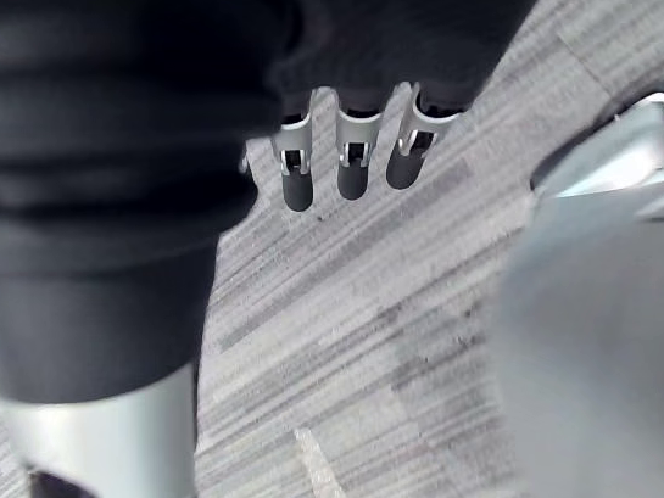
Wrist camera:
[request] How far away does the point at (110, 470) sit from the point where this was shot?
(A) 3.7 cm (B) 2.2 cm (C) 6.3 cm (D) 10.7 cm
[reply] C
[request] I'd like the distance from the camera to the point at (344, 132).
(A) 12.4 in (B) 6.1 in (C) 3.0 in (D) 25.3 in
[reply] B
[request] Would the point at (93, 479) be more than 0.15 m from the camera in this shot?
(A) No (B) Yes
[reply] A
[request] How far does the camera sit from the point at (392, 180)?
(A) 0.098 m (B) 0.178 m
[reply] B
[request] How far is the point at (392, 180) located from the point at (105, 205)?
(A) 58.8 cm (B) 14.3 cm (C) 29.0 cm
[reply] B
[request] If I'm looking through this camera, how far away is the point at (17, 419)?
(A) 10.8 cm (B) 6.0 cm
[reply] B
